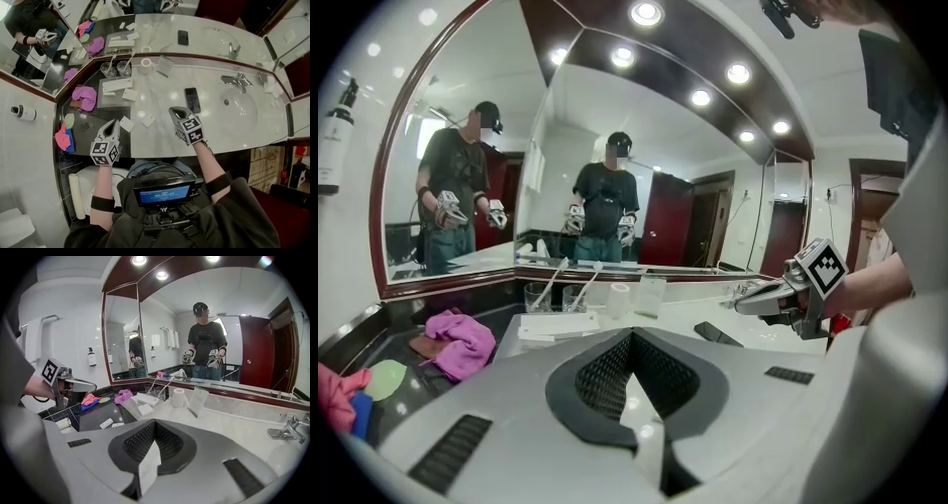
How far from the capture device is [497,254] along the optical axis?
349 mm

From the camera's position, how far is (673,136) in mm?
1375

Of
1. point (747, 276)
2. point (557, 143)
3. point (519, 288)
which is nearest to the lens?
point (519, 288)

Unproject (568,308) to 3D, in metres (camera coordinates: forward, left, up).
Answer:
(0.420, 0.190, -0.170)

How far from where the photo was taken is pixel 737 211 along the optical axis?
1452 millimetres

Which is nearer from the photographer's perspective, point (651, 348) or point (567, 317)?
point (651, 348)

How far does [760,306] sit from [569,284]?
1.576 feet

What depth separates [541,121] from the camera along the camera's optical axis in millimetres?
1036

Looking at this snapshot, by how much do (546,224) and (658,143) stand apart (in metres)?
1.60

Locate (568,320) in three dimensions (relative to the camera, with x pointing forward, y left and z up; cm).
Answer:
(33.8, 15.6, -16.6)

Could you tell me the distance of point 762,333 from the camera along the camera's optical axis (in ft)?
1.51

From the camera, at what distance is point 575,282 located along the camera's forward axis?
466 mm

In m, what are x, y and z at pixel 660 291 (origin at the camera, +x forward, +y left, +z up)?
(0.527, -0.098, -0.140)

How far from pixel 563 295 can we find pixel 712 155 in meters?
2.06

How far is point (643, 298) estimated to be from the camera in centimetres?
53.2

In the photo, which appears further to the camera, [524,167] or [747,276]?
[747,276]

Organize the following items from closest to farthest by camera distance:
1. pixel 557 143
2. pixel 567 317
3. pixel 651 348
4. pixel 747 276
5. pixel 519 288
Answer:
1. pixel 651 348
2. pixel 567 317
3. pixel 519 288
4. pixel 747 276
5. pixel 557 143

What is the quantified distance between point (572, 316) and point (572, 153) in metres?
1.82

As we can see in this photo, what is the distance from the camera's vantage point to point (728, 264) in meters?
1.53

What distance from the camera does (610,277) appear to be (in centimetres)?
51.6

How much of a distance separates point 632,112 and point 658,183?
99.9 centimetres

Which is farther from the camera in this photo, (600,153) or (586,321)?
(600,153)

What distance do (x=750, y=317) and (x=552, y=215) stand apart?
1.94 metres
